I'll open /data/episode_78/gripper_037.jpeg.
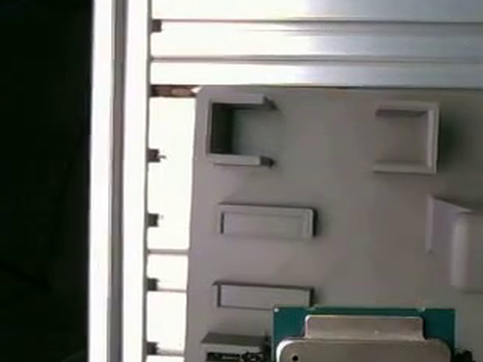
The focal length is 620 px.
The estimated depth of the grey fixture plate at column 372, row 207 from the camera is 36.0 cm.
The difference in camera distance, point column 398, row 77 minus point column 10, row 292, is -95.1 cm.
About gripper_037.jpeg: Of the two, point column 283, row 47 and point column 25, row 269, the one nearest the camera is point column 283, row 47.
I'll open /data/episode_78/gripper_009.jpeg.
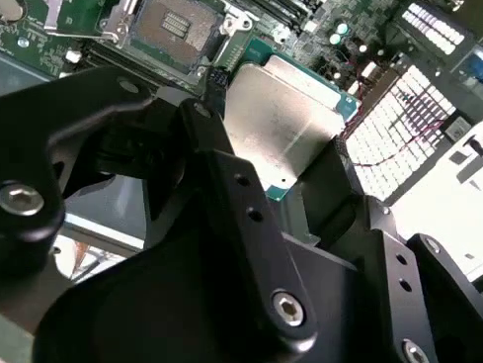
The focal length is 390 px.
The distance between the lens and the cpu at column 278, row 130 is 14.9 cm.
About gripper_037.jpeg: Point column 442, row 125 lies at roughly 35.3 cm from the camera.
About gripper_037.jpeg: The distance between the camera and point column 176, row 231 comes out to 39.1 cm.
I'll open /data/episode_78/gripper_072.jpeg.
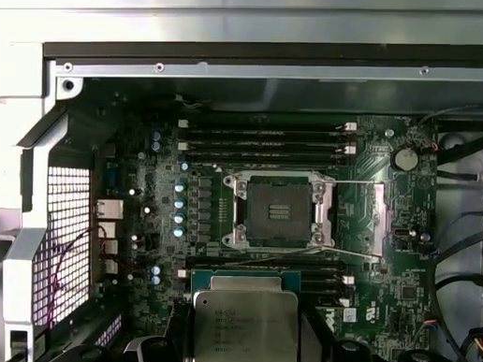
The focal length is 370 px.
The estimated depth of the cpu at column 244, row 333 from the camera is 15.0 cm.
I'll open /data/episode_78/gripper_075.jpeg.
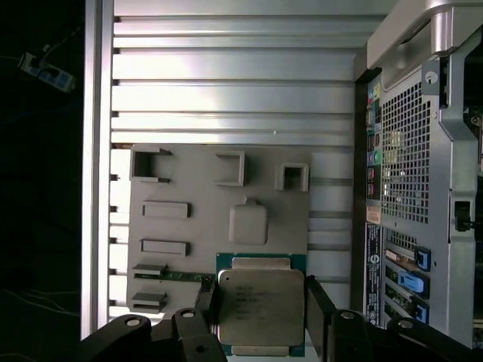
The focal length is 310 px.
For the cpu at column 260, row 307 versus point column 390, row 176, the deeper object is point column 390, row 176.
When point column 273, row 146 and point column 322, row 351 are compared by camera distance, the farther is point column 273, row 146.
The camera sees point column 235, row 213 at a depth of 22.9 cm.
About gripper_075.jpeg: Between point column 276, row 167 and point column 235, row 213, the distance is 15.1 cm.
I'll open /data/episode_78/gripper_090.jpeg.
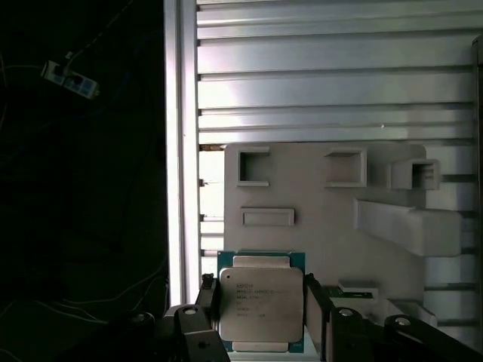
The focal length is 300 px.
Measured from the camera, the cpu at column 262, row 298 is 14.9 cm away.
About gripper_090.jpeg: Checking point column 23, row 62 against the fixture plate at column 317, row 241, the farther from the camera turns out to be point column 23, row 62.
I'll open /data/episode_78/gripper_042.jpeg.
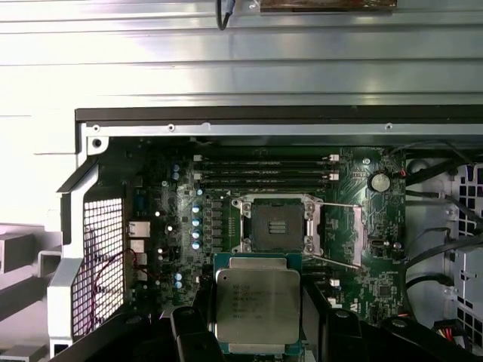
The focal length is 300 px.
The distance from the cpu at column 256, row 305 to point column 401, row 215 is 25.1 cm.
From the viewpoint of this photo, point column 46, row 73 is 36.9 cm away.
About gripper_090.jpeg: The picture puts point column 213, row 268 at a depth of 33.8 cm.
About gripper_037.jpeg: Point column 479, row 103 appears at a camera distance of 35.0 cm.
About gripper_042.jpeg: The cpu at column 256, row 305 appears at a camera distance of 15.1 cm.
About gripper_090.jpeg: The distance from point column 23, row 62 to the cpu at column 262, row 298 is 148.4 cm.
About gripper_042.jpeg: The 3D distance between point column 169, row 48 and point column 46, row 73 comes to 15.9 cm.
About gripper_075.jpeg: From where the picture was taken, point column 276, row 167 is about 36.7 cm away.
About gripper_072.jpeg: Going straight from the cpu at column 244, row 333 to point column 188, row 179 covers 20.9 cm.
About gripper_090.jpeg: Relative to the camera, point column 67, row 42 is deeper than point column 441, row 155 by 86.2 cm.
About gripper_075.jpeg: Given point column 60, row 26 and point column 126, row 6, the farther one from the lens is point column 60, row 26.
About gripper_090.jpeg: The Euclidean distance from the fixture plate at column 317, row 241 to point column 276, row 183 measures 7.7 cm.
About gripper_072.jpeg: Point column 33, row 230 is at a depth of 20.8 cm.
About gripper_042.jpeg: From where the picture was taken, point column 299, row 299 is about 15.0 cm away.
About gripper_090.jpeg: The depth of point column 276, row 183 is 32.7 cm.
